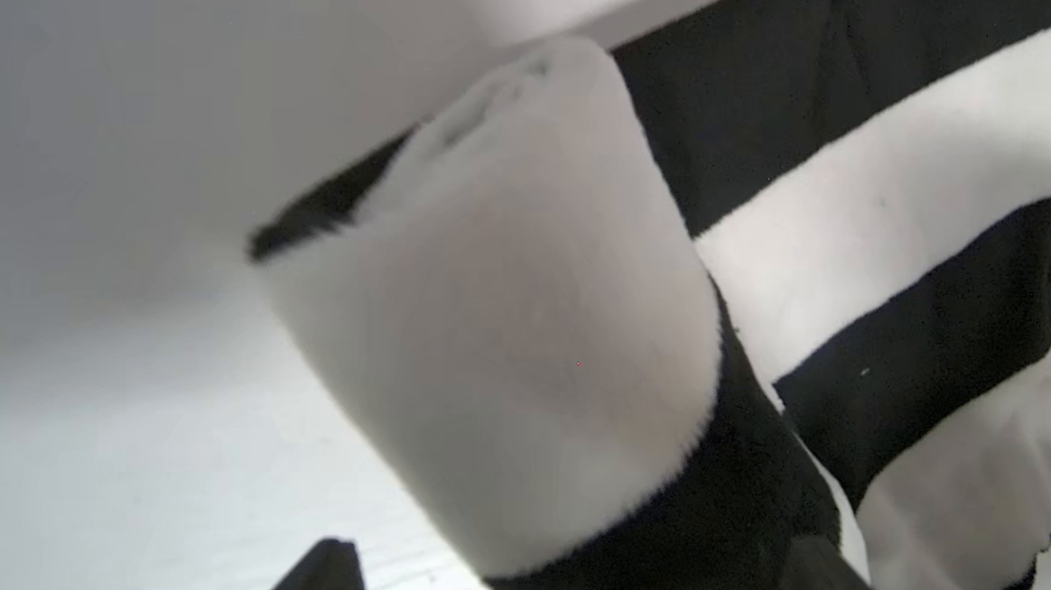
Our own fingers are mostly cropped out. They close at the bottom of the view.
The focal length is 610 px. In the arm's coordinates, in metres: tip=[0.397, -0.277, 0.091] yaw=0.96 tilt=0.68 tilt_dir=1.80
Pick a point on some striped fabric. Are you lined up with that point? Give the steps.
Striped fabric: pixel (916, 137)
Where the gripper would land if it went straight down: (445, 428)
Gap right in the image ≈ 0.169 m
Gap up in the image ≈ 0.082 m
Image right, in the arm's axes = (cos(yaw), sin(yaw)) = (cos(0.96), sin(0.96)) = (0.574, 0.819)
Image up, in the arm's axes = (-sin(yaw), cos(yaw)) = (-0.819, 0.574)
Move = gap right * image right + gap up * image up = 0.169 * (0.574, 0.819) + 0.082 * (-0.819, 0.574) = (0.030, 0.185) m
Target = tip + move = (0.397, -0.277) + (0.030, 0.185) = (0.427, -0.092) m
Distance to move = sqrt(0.030^2 + 0.185^2) = 0.187 m
Lined up (within 0.02 m)? 0.187 >= 0.02, so no
